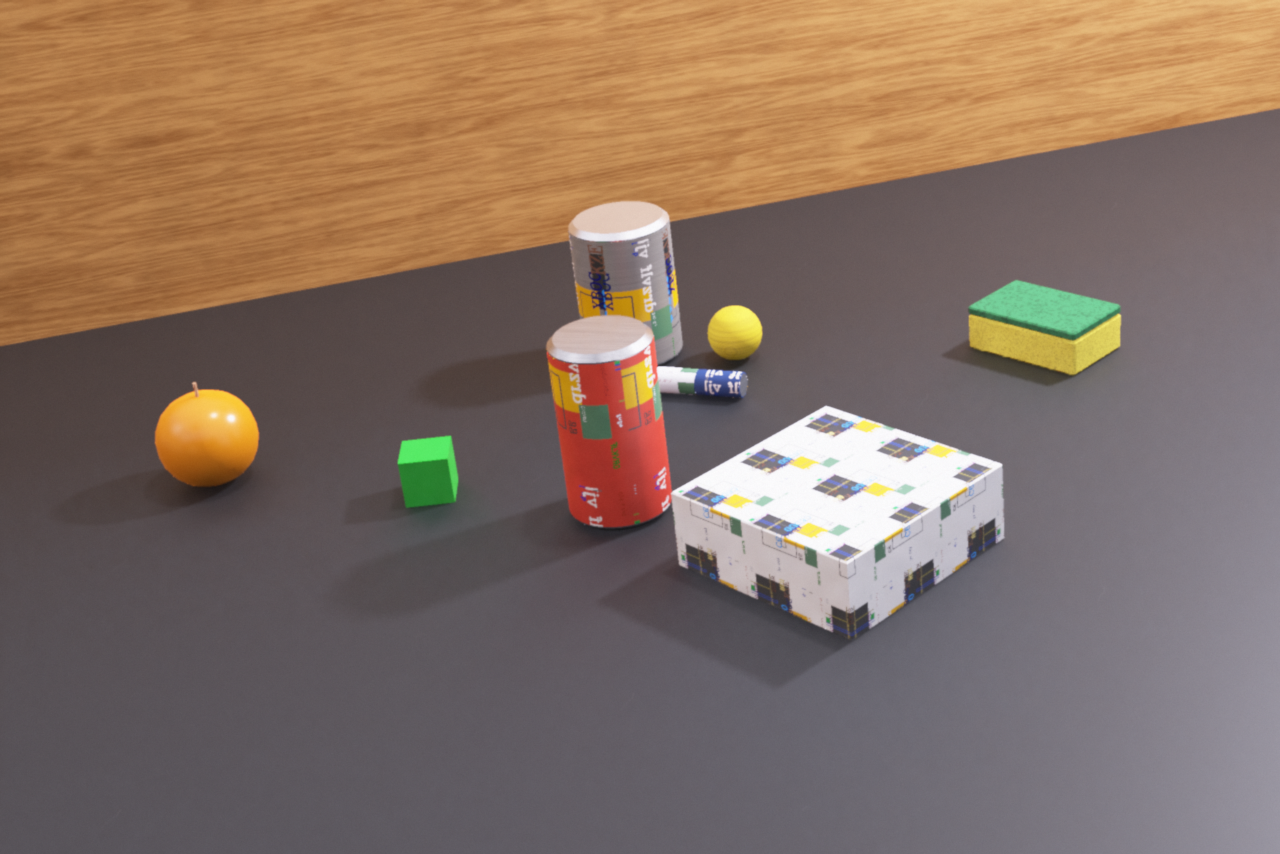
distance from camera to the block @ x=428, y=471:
1.23m
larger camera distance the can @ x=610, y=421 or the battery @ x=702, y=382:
the battery
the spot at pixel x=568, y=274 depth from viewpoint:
1.58m
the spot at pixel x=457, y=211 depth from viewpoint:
1.65m
